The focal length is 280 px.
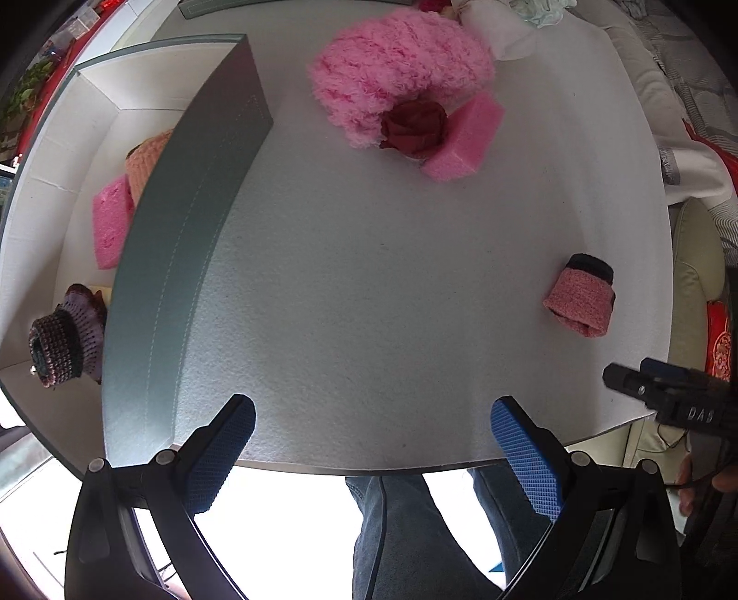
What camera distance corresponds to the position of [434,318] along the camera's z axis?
20.0 cm

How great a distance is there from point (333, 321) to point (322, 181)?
10.0 cm

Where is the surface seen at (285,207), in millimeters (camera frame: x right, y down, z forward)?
(-60, -76, 182)

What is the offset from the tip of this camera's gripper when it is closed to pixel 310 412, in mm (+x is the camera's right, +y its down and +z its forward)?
(-44, 36, 66)

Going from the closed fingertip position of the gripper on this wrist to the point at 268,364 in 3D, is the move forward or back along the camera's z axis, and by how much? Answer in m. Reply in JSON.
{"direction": "forward", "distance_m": 0.060}

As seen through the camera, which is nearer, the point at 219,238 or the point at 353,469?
the point at 219,238

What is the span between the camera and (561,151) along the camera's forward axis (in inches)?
7.85

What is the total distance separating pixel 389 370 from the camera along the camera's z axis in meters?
0.200

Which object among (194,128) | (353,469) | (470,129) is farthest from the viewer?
(353,469)

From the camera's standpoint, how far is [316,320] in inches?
7.56

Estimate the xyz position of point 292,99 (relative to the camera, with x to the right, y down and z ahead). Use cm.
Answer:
(-6.4, -17.3, 17.3)

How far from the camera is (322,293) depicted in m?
0.191

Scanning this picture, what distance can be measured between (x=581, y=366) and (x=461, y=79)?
27.1 cm

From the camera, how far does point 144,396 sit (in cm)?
13.2

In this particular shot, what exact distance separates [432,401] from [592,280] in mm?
156

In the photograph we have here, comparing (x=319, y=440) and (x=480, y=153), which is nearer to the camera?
(x=480, y=153)

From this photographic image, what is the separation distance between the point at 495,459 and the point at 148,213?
305mm

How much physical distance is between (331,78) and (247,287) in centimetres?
15.6

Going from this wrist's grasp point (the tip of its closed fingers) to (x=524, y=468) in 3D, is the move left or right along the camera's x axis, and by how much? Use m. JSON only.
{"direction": "right", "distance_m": 0.051}

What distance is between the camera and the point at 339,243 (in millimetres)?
189

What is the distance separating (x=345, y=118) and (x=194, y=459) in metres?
0.207

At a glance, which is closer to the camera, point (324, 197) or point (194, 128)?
point (194, 128)

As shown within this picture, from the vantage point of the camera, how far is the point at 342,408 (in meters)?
0.199

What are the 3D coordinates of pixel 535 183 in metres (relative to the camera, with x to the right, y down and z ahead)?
(0.143, -0.116, 0.199)

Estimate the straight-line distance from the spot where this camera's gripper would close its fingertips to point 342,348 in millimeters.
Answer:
69

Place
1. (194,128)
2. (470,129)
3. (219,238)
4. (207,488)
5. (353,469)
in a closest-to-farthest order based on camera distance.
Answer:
(207,488)
(194,128)
(470,129)
(219,238)
(353,469)

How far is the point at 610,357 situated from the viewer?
225 millimetres
